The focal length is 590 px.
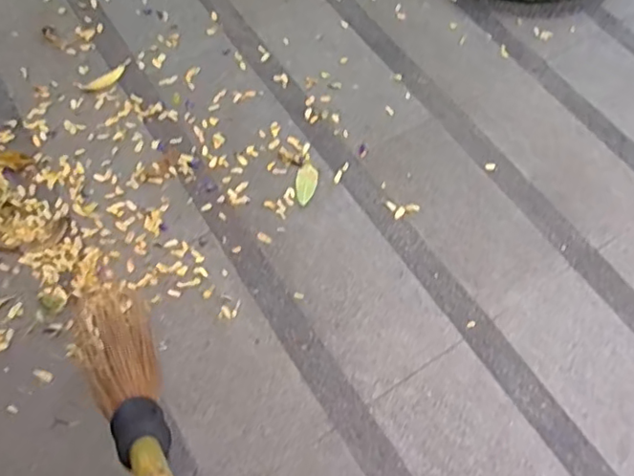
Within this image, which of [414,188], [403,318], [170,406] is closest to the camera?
[170,406]

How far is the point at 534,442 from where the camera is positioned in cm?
136.6

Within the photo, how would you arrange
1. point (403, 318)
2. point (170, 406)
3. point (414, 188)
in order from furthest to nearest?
1. point (414, 188)
2. point (403, 318)
3. point (170, 406)

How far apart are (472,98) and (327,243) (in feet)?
2.31

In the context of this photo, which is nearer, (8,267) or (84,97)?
(8,267)

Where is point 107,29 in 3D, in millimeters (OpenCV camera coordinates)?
(-685, -687, 1888)

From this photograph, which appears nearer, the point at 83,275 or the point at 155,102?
the point at 83,275

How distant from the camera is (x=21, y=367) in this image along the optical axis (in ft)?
4.42

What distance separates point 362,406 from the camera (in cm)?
137.1

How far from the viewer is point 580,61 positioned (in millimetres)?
1959

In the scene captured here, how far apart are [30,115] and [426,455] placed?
1.40 meters

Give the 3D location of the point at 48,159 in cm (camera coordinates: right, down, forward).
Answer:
(-73.5, -21.9, 160.2)

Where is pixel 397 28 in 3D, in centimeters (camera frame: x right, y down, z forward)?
(28.0, -73.1, 199.0)

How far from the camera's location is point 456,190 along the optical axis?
5.460ft

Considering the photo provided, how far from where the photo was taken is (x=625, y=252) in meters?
1.60

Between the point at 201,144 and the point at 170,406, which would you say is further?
the point at 201,144

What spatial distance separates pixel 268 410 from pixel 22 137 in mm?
1021

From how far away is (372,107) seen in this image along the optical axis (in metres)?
1.79

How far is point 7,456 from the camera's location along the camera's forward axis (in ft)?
4.22

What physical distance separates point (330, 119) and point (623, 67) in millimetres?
1060

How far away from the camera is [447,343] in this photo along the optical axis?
4.788 feet

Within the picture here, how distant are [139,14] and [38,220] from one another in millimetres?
822

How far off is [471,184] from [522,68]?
0.53 metres
